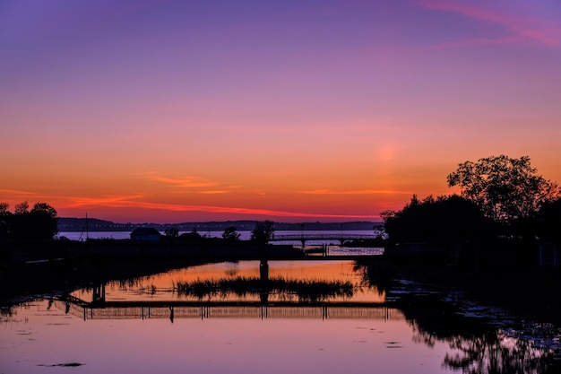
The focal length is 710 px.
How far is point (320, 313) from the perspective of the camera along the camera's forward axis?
51688 millimetres

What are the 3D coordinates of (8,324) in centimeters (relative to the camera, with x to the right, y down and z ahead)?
(-1737, 876, 4506)

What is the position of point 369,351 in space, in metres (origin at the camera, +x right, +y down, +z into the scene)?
(4.68, 8.60, 37.00)

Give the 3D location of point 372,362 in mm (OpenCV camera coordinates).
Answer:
(4398, 8411, 33781)

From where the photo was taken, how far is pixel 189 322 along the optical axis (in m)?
47.8

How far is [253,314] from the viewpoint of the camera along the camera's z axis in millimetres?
51594

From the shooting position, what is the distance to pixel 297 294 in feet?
224

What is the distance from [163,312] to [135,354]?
16.9 m

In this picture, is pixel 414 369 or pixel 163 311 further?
pixel 163 311

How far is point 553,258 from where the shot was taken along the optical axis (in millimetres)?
69938

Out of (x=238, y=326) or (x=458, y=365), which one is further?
(x=238, y=326)

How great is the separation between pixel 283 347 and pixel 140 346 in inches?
307

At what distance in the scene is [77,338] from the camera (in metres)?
40.5

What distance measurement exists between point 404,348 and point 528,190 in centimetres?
4512

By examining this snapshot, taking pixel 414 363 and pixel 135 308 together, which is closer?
pixel 414 363

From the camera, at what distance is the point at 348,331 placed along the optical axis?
44.0 m

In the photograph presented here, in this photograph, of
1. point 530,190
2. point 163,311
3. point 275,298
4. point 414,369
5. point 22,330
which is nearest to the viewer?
point 414,369

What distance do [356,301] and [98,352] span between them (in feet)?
96.1

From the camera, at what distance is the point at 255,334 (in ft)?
141

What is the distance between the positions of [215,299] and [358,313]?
17019 millimetres

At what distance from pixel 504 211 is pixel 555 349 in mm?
45086

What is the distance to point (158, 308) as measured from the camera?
54781 mm

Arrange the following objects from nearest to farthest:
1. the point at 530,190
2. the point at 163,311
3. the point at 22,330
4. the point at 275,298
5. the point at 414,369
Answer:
the point at 414,369, the point at 22,330, the point at 163,311, the point at 275,298, the point at 530,190
